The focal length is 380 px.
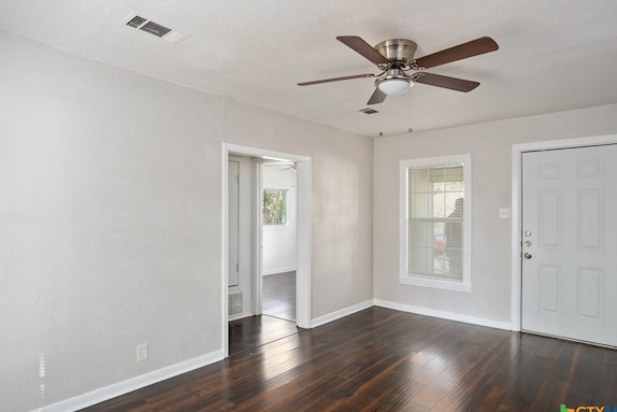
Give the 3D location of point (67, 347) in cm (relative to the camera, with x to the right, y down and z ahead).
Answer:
(-170, 100, 266)

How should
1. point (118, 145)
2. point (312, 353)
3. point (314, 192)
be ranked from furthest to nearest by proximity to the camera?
1. point (314, 192)
2. point (312, 353)
3. point (118, 145)

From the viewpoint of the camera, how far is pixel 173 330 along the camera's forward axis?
328 cm

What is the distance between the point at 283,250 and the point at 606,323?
20.3ft

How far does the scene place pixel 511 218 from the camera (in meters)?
4.59

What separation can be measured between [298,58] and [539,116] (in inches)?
124

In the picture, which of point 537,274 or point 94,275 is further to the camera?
point 537,274

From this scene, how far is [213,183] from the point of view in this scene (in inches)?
141

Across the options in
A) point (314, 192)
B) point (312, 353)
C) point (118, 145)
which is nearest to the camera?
point (118, 145)

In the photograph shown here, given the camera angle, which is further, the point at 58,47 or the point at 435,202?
the point at 435,202

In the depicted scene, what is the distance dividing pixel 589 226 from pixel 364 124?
2721 millimetres

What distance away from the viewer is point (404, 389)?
3.04 metres

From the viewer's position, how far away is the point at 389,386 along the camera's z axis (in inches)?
122

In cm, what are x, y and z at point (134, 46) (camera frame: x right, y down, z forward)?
(-119, -109, 260)

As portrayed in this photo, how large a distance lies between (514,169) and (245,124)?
3.19 metres

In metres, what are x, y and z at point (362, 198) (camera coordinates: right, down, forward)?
(0.80, -0.11, 5.60)

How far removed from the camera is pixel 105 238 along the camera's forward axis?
2865mm

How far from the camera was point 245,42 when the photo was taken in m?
2.53

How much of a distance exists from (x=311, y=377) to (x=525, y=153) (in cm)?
351

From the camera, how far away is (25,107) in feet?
8.16

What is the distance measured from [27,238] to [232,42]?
6.14 feet

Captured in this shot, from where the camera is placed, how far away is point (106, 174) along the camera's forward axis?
9.45 ft
